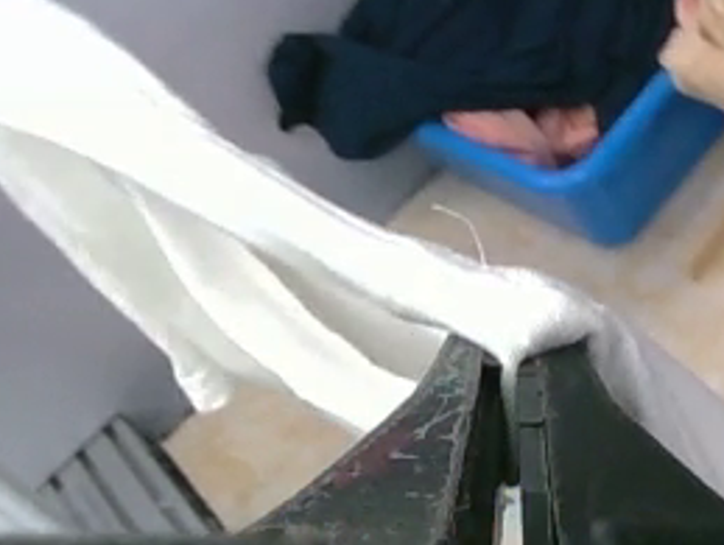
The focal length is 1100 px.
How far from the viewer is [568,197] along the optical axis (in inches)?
31.43

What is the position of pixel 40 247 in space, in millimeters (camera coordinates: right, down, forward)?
(-252, -23, 928)

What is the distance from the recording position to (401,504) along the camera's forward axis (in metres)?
0.081

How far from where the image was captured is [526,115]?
0.849 m

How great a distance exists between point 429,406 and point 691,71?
27.61 inches

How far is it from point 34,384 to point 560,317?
904 mm

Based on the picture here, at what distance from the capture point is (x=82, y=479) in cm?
101.1

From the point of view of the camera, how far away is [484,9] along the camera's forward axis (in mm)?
884

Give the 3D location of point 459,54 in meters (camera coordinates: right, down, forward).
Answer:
(0.078, -0.175, 0.870)

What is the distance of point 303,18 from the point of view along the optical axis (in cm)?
95.6

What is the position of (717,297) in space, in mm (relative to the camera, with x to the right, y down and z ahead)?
(262, 20, 788)

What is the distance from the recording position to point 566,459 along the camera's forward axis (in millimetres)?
89

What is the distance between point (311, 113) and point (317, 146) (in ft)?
0.163

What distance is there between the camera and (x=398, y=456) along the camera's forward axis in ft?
0.300

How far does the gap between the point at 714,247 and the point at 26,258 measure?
0.540 metres

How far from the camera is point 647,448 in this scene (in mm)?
90
